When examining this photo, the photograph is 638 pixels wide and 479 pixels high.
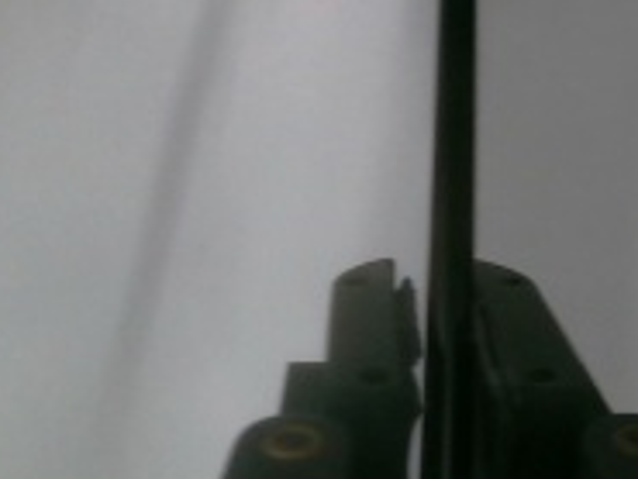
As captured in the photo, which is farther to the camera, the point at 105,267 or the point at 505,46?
the point at 505,46

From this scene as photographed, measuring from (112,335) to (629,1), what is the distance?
160mm

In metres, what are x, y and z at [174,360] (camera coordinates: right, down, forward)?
(-0.031, 0.026, 0.163)

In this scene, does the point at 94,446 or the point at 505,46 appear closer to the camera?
the point at 94,446

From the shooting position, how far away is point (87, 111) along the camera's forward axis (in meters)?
0.178

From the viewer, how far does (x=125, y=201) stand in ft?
0.567

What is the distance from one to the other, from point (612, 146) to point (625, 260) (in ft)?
0.099

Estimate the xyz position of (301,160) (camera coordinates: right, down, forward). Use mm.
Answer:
(-4, -19, 180)

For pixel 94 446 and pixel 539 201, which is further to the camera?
pixel 539 201

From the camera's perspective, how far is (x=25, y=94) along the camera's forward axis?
0.584 feet

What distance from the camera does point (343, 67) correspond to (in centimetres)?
18.8

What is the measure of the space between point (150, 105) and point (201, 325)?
0.055 metres

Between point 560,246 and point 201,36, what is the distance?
0.101 m

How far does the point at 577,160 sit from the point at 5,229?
5.38 inches

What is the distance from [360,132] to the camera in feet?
0.601

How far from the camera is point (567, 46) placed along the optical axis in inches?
7.70

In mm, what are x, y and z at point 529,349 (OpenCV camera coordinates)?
(23, 12, 81)

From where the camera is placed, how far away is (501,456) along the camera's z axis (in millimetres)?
73

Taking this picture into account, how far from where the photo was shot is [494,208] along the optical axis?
0.591 ft

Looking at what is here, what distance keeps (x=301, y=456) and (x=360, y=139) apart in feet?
0.410

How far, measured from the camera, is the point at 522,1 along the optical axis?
0.198m
